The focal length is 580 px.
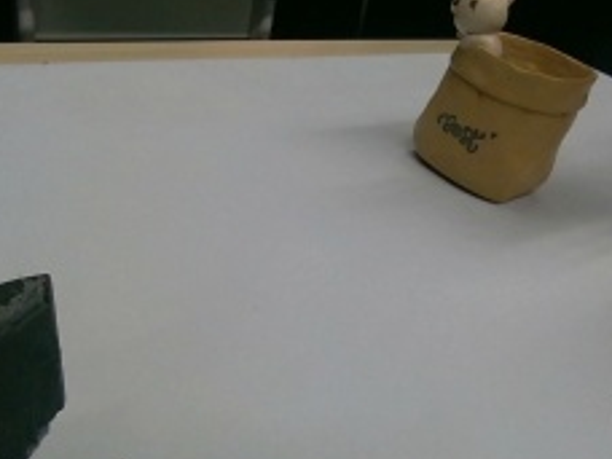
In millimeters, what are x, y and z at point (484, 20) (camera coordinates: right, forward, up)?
(96, 319, 112)

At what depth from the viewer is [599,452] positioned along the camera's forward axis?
0.657 feet

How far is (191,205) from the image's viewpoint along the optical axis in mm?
275

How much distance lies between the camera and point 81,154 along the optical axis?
0.293 m

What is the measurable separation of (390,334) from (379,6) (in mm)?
1756

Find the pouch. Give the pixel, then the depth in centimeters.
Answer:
[503, 114], 31.8 centimeters

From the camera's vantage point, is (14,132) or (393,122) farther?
(393,122)

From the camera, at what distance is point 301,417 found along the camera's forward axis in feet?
0.604

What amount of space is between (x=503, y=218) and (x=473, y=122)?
0.058m

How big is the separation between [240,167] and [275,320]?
12.2cm

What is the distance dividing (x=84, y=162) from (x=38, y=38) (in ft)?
4.786

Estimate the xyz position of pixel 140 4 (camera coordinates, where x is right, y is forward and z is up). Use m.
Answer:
(-0.464, 1.645, 0.632)

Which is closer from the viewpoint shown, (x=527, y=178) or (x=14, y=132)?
(x=14, y=132)

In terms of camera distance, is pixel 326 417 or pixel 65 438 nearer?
pixel 65 438

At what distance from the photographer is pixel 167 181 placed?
0.288 metres

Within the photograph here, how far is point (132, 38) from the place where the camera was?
5.535 ft

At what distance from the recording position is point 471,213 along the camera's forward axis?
1.095 ft

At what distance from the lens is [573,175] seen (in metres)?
0.419
